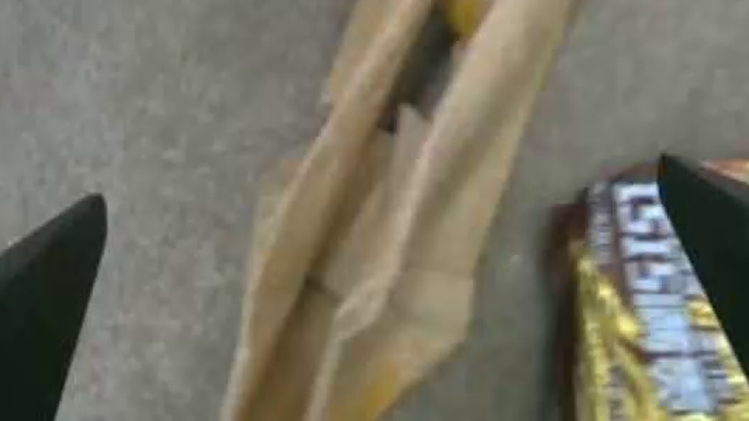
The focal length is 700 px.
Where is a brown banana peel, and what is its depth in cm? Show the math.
Location: (420, 140)
Edge pixels: (334, 61), (526, 126)
Size in the image = sqrt((526 - 334)^2 + (126 - 61)^2) = 203 px
True size: about 6.9 cm
Depth = focal length * true size / size in the image = 700 * 6.9 / 203 = 23.8 cm
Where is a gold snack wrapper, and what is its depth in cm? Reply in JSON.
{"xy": [661, 354], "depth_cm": 21.2}
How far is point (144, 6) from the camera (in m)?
0.28
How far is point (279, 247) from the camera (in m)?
0.22
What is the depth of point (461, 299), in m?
0.23
